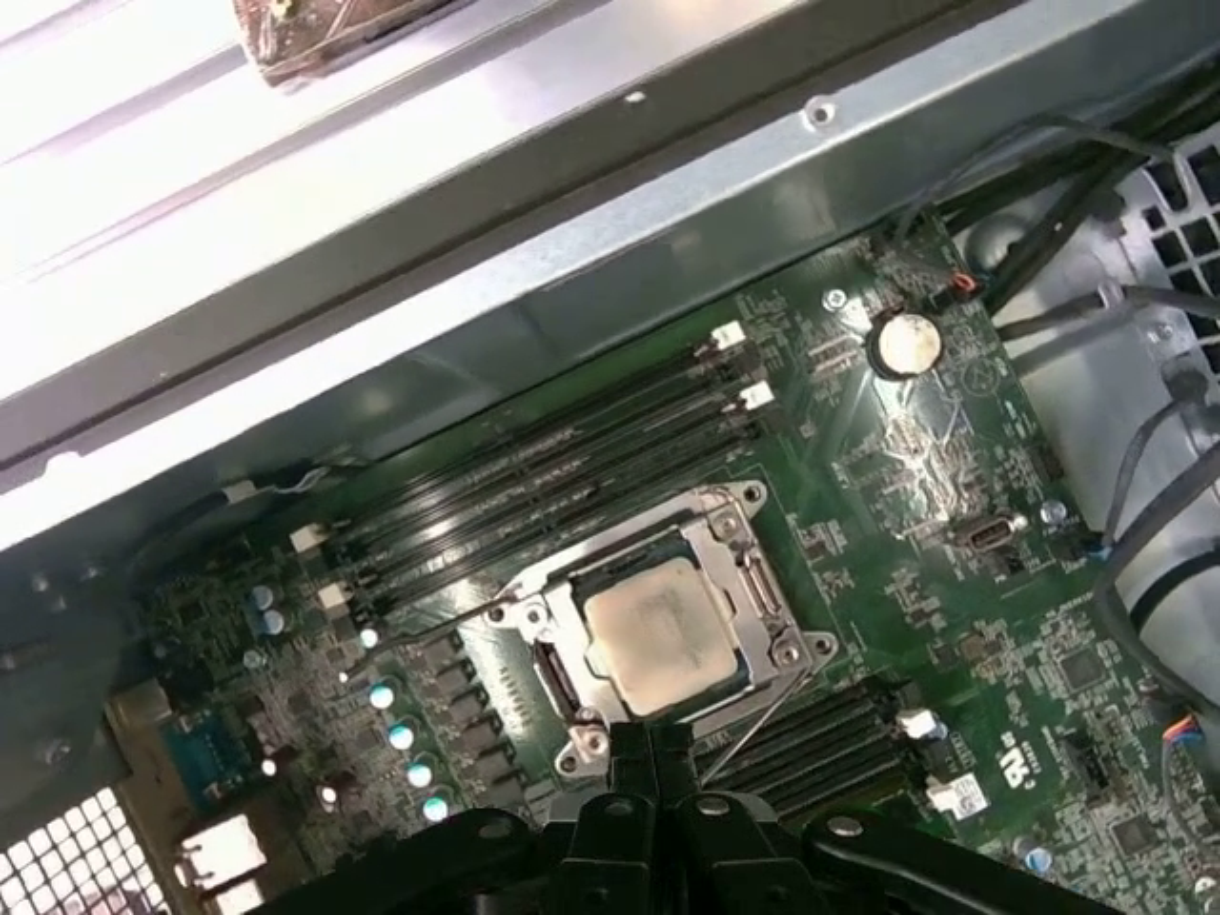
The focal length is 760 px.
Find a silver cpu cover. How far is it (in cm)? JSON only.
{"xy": [658, 618], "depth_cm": 24.4}
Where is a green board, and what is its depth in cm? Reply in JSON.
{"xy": [879, 467], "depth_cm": 25.0}
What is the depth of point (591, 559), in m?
0.250
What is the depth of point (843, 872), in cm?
10.4
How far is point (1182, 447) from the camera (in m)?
0.261
